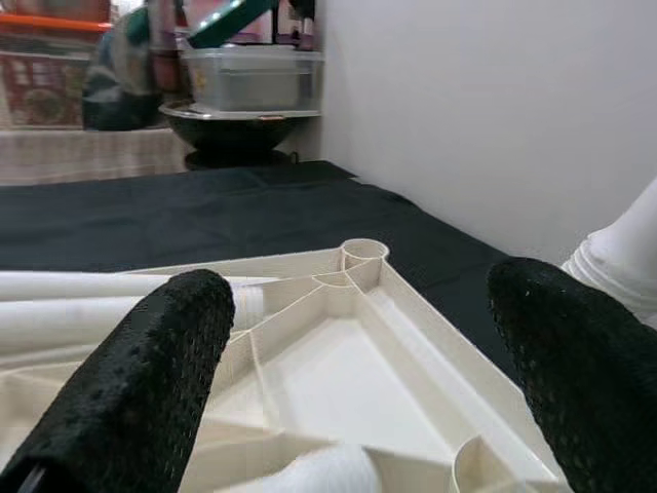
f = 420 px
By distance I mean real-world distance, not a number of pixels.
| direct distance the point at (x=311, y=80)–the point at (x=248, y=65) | 13 cm |
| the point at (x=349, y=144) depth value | 85 cm |
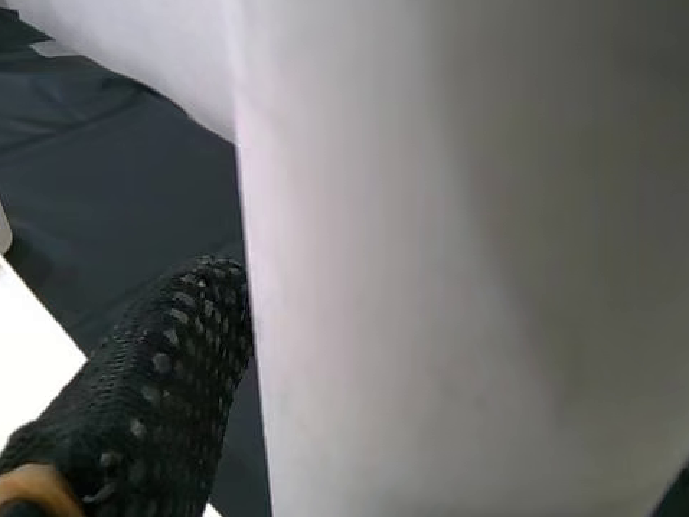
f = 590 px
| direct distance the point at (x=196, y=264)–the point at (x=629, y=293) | 6 cm |
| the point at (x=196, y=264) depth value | 8 cm |
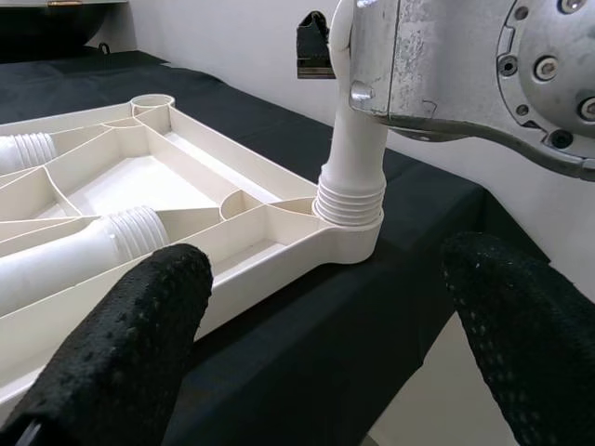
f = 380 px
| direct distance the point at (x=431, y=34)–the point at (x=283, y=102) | 55 cm |
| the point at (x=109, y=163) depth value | 41 cm |
